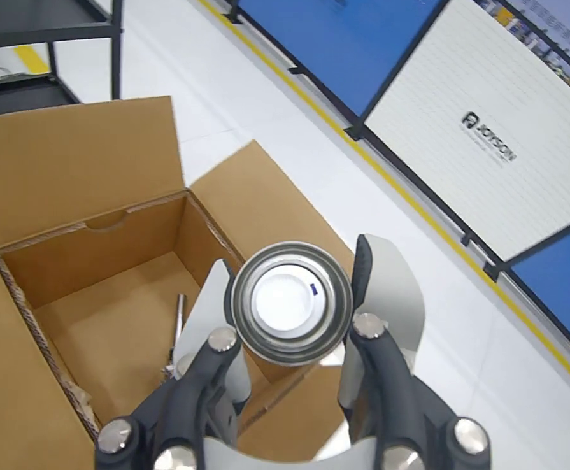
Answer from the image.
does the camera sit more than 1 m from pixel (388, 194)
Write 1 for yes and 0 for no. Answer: 1
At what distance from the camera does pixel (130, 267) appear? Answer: 0.50 m or so.
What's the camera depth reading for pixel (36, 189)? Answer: Its depth is about 0.32 m.
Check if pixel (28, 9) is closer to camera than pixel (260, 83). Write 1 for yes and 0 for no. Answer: 1
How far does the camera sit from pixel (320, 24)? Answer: 2.22 m, roughly.
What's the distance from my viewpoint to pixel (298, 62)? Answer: Pixel (298, 62) sits about 2.47 m away.
